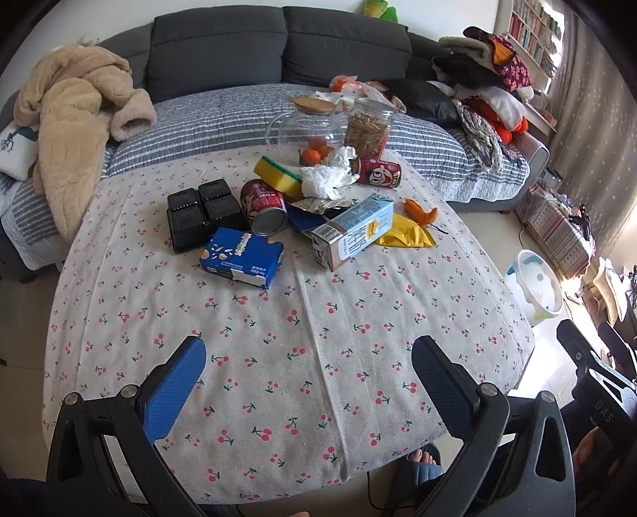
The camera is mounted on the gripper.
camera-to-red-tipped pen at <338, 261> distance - not in this picture
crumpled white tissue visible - Y
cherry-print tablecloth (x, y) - <303, 318>
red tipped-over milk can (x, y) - <266, 207>
